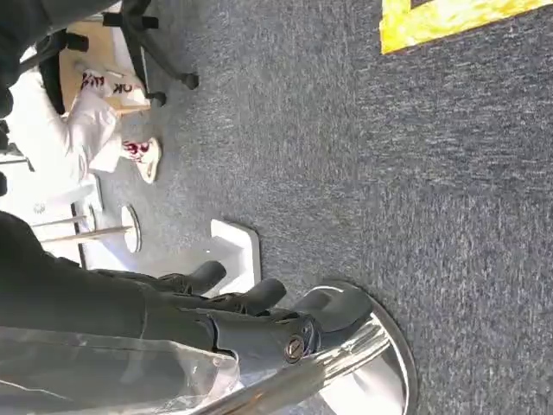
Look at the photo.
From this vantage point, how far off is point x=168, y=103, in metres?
Maybe 1.692 metres.
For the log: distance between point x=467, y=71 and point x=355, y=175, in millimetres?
Close to 303 millimetres.
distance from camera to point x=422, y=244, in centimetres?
Roughly 73.5 centimetres.
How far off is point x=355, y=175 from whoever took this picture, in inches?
Roughly 33.2 inches from the viewpoint.
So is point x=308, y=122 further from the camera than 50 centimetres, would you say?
yep
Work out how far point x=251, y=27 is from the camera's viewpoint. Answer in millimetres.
It's roughly 1069 millimetres from the lens.
